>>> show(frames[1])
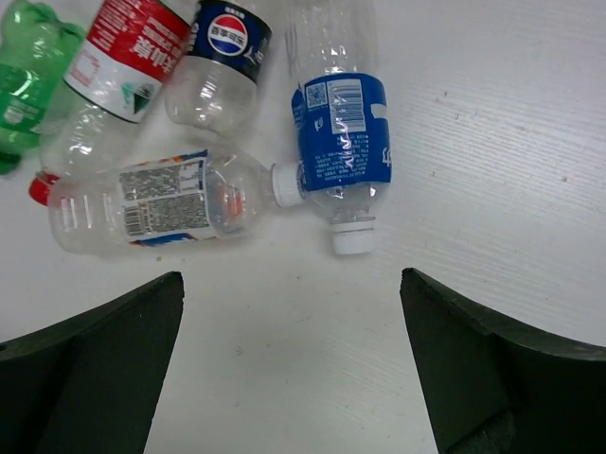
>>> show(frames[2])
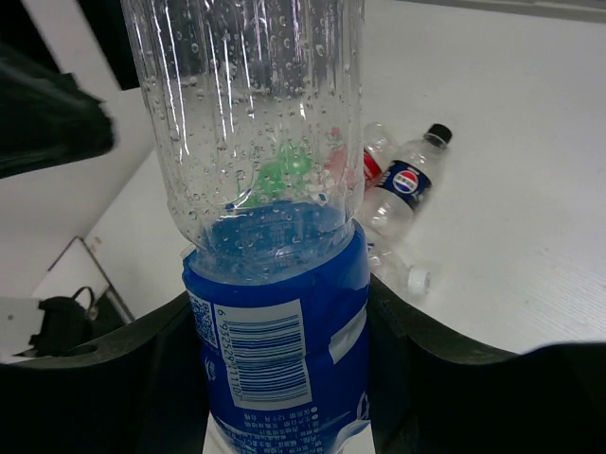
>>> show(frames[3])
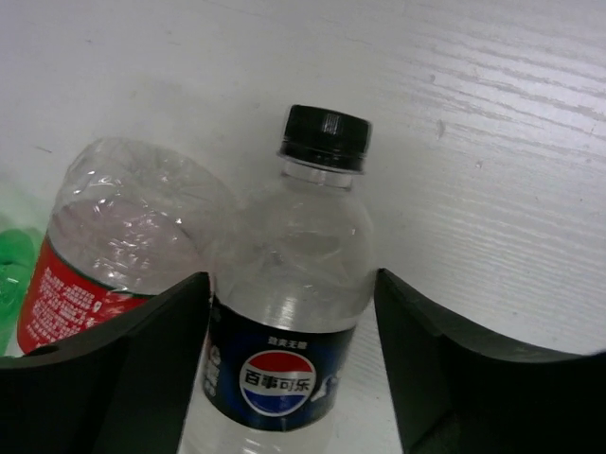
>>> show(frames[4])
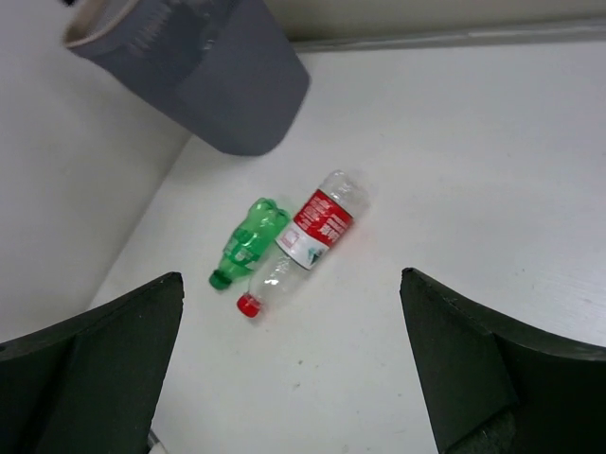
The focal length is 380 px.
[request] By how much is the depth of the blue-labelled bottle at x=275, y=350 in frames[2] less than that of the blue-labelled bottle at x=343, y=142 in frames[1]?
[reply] 13.7 cm
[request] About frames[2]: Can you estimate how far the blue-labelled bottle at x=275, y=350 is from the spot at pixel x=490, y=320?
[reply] approximately 35.3 cm
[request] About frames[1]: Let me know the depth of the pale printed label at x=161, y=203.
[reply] approximately 25.5 cm
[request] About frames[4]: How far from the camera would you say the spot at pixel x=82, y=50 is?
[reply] approximately 48.1 cm
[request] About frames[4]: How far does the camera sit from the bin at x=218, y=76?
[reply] approximately 52.1 cm
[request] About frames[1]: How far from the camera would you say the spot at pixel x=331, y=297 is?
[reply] approximately 29.4 cm
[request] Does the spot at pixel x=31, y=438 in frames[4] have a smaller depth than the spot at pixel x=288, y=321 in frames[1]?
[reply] yes
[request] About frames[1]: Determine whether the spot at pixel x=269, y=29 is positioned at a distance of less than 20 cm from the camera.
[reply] no
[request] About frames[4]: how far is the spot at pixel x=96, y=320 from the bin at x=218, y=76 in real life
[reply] approximately 49.3 cm
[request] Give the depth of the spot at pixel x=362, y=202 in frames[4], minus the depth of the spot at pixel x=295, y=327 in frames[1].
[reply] 20.6 cm
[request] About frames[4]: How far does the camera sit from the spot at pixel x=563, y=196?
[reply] approximately 37.5 cm
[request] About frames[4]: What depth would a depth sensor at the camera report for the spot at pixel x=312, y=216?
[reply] approximately 46.5 cm
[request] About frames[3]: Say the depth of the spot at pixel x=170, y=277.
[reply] approximately 14.6 cm
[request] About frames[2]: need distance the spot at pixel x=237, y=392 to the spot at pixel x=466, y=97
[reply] approximately 50.7 cm
